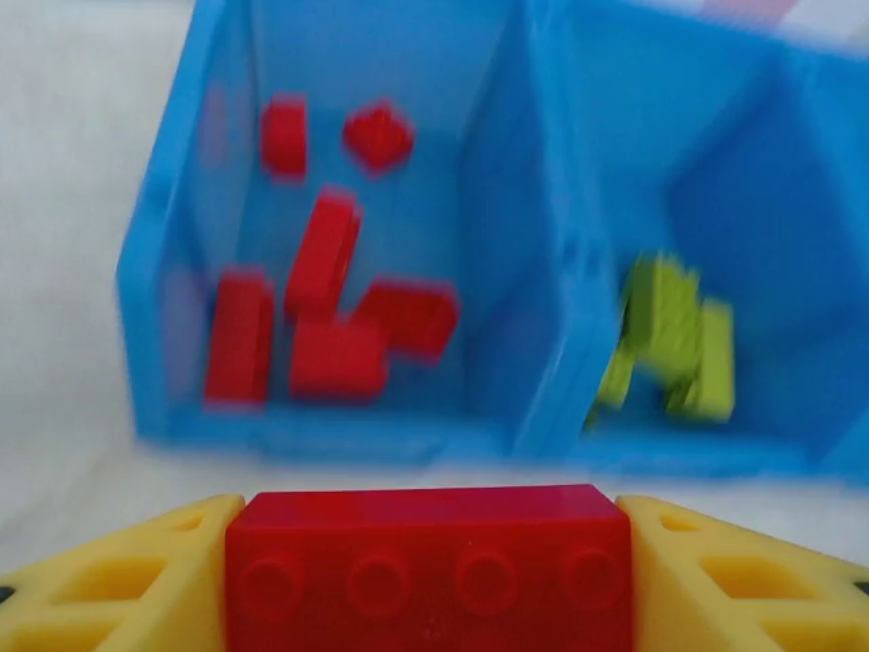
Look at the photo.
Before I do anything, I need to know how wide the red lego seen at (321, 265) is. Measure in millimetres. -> 25
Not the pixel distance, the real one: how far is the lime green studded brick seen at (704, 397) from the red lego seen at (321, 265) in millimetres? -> 207
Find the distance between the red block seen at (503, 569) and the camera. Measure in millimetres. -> 71
